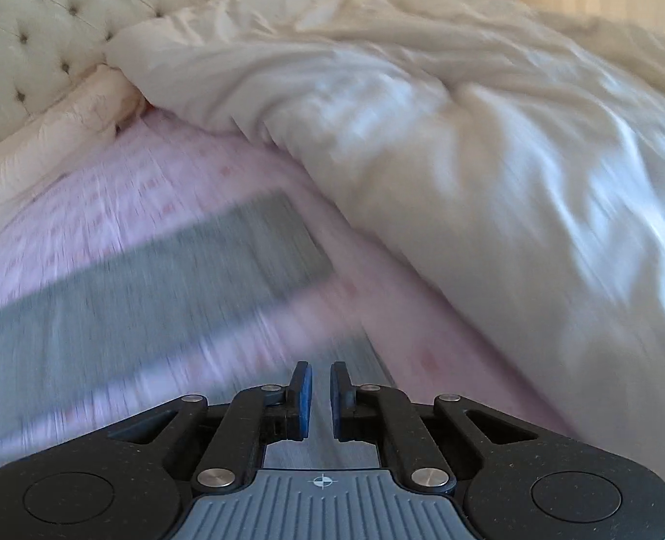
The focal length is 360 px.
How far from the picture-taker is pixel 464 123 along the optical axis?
0.866ft

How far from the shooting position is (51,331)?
10.75 inches

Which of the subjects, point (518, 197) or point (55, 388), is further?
point (55, 388)

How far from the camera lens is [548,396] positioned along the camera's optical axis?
0.539 feet

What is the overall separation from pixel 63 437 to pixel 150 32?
0.700 m

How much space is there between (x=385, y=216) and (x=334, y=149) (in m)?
0.088

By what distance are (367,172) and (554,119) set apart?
15.7 cm

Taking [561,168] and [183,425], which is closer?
[183,425]

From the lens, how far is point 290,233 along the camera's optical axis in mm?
302

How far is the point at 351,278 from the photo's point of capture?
26.3cm

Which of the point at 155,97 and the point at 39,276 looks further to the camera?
the point at 155,97

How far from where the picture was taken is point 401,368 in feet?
0.691

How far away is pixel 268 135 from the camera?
39.3 cm

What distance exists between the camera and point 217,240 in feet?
1.033

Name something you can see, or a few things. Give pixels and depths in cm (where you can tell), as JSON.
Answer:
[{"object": "headboard", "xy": [9, 51]}, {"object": "grey pants", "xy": [130, 295], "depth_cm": 28.5}, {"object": "duvet", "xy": [495, 182], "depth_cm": 19.8}, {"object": "sheet", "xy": [170, 177], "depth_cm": 41.6}]

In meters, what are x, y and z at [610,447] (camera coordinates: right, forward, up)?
(0.150, 0.133, -0.091)

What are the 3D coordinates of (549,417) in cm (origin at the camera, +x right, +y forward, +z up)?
(12.7, 17.0, -8.3)

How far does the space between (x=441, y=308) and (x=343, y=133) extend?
17.2 centimetres
